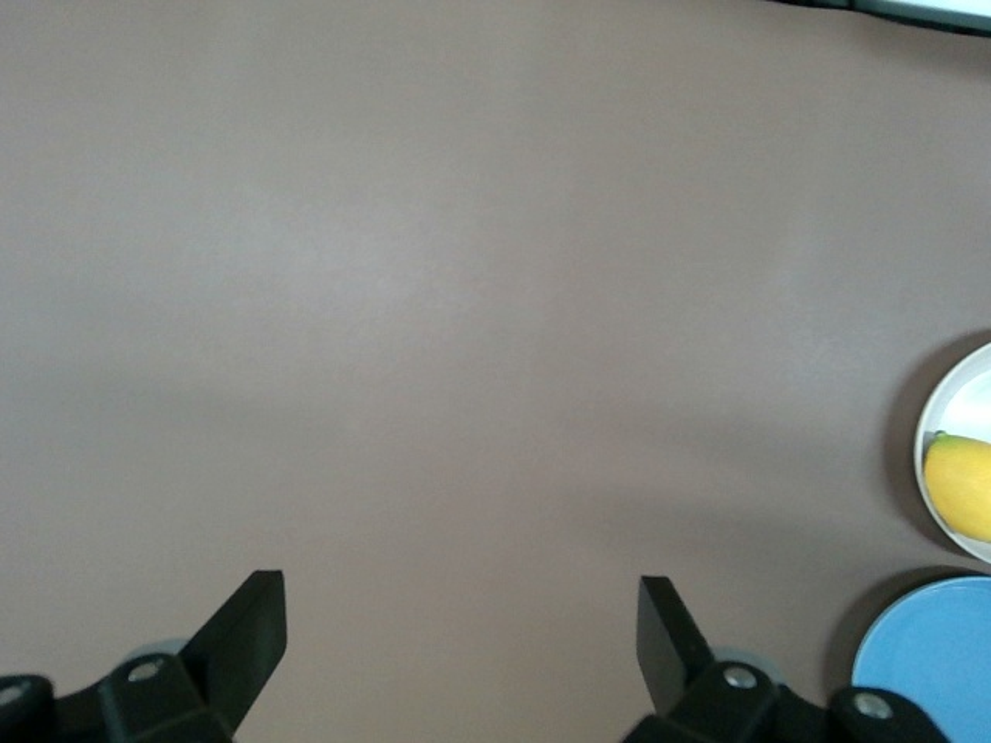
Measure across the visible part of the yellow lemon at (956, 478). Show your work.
Real span ≈ 7.5 cm
Endpoints: (956, 437), (956, 531)
Span in pixels = 531 − 437 = 94 px
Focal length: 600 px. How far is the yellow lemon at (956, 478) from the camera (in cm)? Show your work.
Depth = focal length × real span ÷ span in pixels = 600 × 7.5 ÷ 94 = 47.9 cm
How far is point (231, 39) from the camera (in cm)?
52.1
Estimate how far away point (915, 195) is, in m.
0.496
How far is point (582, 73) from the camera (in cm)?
50.6
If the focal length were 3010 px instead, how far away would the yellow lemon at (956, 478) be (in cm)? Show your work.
Depth = focal length × real span ÷ span in pixels = 3010 × 7.5 ÷ 94 = 240.2 cm
